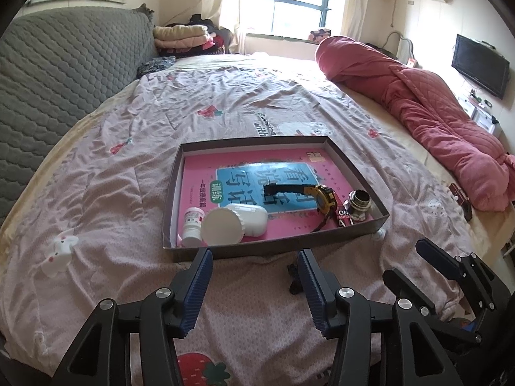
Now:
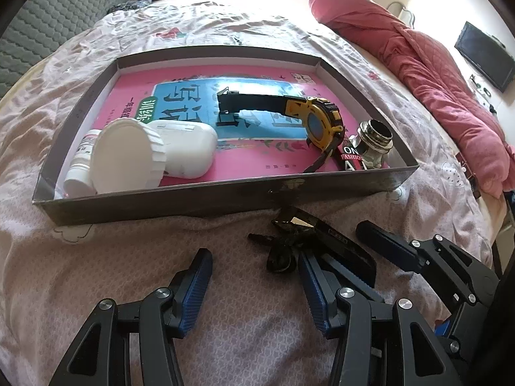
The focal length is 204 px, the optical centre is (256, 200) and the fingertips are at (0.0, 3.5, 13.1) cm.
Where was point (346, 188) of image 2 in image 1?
[341, 235]
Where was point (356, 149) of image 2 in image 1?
[347, 210]
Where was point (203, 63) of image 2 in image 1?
[245, 150]
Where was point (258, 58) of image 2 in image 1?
[283, 144]
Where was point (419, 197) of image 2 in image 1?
[395, 234]
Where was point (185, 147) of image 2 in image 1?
[252, 221]
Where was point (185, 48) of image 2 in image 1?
[232, 139]
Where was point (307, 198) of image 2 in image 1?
[318, 244]
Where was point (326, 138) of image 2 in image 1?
[326, 209]
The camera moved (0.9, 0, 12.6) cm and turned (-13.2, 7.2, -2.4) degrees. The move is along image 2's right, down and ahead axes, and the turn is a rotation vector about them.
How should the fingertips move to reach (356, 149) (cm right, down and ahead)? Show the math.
In image 1: (347, 210)
Lens distortion: large, but it mostly cancels out here
Without the rotation = (347, 210) rotated by (13.2, -7.2, 2.4) degrees = (319, 166)
Parallax in x = 319 - 356 = -37 px
Pixels from centre = 319 - 256 = 63 px
Depth = (focal length × move right - pixels from centre × move ahead) / parallax = (204 × 0.9 - 63 × 12.6) / (-37) = (183.6 - 793.8) / (-37) = -610.2 / (-37) = 16.5 cm
Right of the camera ≈ 9.0 cm
Down from the camera ≈ -4.6 cm
From the fingertips = (right, down, depth) - fingertips = (9.0, -4.6, 16.5) - (0.0, 3.5, 13.1) = (9.0, -8.1, 3.4) cm
Would the fingertips close on that exact spot? no
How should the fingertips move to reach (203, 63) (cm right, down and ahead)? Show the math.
In image 1: (245, 150)
Lens distortion: too large to triangulate
Depth by eye ≈ 22.2 cm
Right of the camera ≈ -7.2 cm
Down from the camera ≈ -18.4 cm
From the fingertips = (right, down, depth) - fingertips = (-7.2, -18.4, 22.2) - (0.0, 3.5, 13.1) = (-7.2, -21.9, 9.1) cm
Would the fingertips close on that exact spot? no
